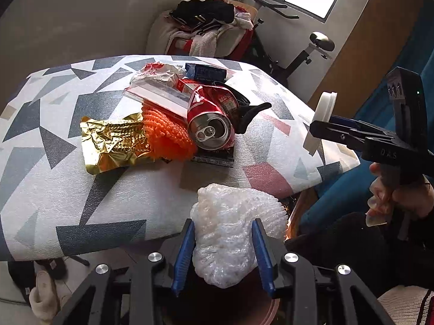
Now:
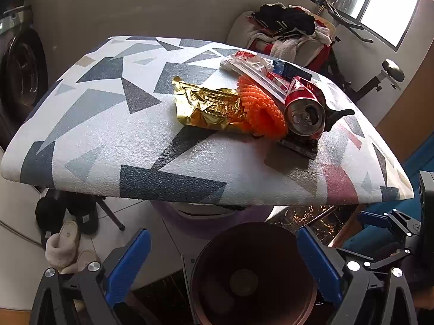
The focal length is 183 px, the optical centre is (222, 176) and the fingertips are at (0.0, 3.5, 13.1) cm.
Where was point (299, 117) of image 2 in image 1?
[204, 133]
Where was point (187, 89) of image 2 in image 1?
[93, 130]
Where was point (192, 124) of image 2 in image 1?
[102, 171]
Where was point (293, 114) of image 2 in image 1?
[198, 131]
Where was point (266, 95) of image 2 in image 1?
[164, 120]
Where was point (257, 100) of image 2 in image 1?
[154, 130]
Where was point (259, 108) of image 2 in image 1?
[157, 138]
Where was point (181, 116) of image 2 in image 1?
[90, 166]
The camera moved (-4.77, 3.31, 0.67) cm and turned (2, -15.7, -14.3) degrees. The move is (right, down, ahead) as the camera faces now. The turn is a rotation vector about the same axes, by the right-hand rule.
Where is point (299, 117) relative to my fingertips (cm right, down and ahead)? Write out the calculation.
Match in image 1: (204, 133)
Lens distortion: too large to triangulate
Depth ≈ 21.0 cm
Right of the camera ≈ 9.8 cm
Down from the camera ≈ -7.5 cm
From the fingertips = (right, down, depth) - fingertips = (9.8, -7.5, 21.0) - (0.0, 3.5, 13.1) = (9.8, -11.0, 7.9) cm
Between the fingers? no
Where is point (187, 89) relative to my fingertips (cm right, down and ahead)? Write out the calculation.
Match in image 1: (93, 130)
Lens distortion: too large to triangulate
Depth ≈ 23.4 cm
Right of the camera ≈ -5.0 cm
Down from the camera ≈ -12.2 cm
From the fingertips = (right, down, depth) - fingertips = (-5.0, -12.2, 23.4) - (0.0, 3.5, 13.1) = (-5.0, -15.7, 10.3) cm
Between the fingers? no
